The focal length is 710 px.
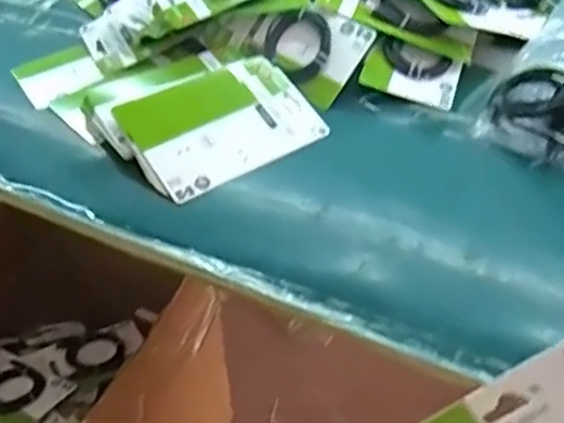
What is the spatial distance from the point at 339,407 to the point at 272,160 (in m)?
0.78

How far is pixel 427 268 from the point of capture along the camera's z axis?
1.983ft

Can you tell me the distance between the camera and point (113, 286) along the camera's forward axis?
115.8 cm

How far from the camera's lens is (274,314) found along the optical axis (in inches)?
56.91

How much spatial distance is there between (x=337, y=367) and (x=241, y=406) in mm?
205

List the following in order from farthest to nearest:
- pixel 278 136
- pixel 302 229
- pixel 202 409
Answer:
pixel 202 409, pixel 278 136, pixel 302 229

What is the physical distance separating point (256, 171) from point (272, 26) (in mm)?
211

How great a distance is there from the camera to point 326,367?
1.40m

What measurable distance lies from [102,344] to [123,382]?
0.651 ft

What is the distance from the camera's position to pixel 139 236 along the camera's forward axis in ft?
2.09

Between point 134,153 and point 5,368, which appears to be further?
point 5,368

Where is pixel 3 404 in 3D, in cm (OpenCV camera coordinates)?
(-36.4, 25.3, 91.3)

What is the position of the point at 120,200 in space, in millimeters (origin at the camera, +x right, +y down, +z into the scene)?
(-157, -10, 680)

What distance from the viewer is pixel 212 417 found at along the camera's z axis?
3.919ft

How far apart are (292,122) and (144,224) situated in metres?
0.20

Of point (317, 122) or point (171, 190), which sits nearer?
point (171, 190)

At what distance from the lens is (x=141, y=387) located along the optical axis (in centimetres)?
89.7

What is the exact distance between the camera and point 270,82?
29.99 inches

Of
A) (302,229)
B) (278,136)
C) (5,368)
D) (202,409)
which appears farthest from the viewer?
(202,409)

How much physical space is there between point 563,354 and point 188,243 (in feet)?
1.19

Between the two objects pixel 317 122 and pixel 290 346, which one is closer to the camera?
pixel 317 122

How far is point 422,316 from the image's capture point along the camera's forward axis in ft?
1.85

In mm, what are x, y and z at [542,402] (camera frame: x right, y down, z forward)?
(127, 93, 356)
